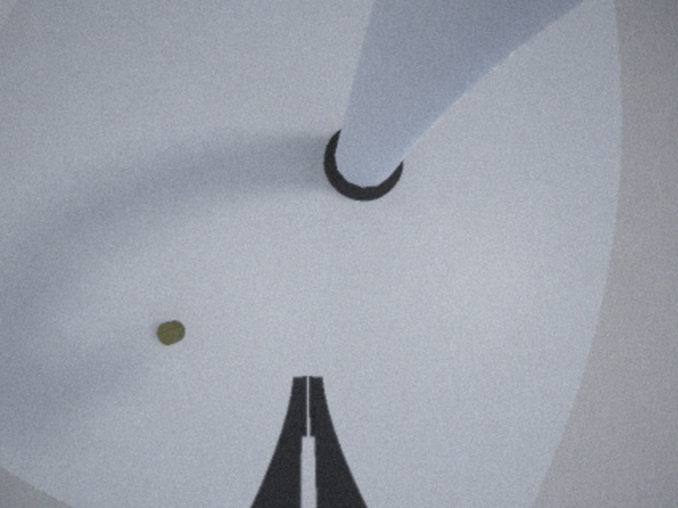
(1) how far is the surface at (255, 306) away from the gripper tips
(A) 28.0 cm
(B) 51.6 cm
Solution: (A) 28.0 cm
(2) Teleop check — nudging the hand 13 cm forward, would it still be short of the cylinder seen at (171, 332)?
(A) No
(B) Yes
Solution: (B) Yes
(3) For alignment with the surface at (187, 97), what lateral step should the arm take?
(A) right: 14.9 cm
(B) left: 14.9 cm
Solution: (B) left: 14.9 cm
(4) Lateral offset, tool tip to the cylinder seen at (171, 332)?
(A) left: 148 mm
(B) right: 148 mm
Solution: (A) left: 148 mm
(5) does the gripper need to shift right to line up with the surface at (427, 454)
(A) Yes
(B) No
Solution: (A) Yes
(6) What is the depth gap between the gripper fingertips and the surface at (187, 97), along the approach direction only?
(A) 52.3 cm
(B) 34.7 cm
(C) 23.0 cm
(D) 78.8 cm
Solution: (B) 34.7 cm
